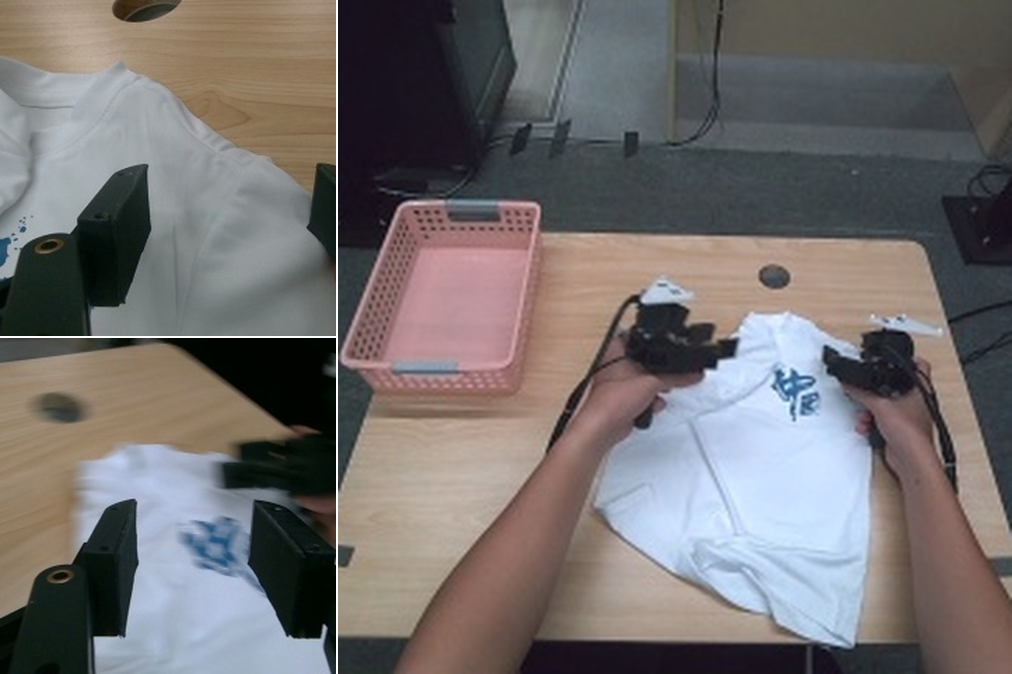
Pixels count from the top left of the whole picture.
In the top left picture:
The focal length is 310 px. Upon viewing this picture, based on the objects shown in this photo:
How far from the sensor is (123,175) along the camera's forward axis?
91 mm

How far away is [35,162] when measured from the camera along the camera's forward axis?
0.470 ft

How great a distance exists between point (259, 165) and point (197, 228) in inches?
1.16

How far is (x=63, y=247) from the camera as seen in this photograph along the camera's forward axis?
0.219ft

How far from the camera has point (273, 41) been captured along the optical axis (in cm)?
16.0

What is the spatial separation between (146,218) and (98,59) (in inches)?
5.05

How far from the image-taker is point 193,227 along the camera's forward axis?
0.09m

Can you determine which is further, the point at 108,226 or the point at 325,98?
the point at 325,98

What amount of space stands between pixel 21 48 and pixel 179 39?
109 mm

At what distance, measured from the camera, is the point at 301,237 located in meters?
0.09

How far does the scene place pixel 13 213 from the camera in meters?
0.13

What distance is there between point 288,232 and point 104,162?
0.253 ft

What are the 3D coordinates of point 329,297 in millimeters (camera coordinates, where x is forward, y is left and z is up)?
(76, -43, -34)

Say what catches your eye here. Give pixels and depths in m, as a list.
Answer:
- ribbed collar (16, 87): 0.176 m

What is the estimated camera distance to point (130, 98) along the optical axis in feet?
0.48

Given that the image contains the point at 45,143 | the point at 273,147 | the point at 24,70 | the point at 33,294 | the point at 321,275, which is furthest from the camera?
the point at 24,70

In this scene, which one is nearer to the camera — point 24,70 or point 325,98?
point 325,98

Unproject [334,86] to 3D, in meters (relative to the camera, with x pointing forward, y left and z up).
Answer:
(0.133, -0.077, 0.038)
